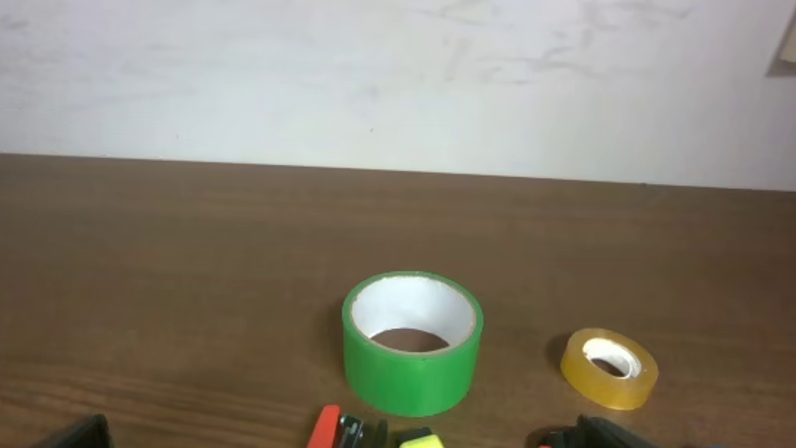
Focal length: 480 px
Operator: I'm curious, which is larger in real life, the yellow tape roll at (x=597, y=347) or the green-edged tape roll at (x=412, y=383)?
Robot: green-edged tape roll
Operator: Which side of the image would the green-edged tape roll at (x=412, y=383) move toward on its way to the yellow tape roll at (x=597, y=347), the left or the right?
Robot: right
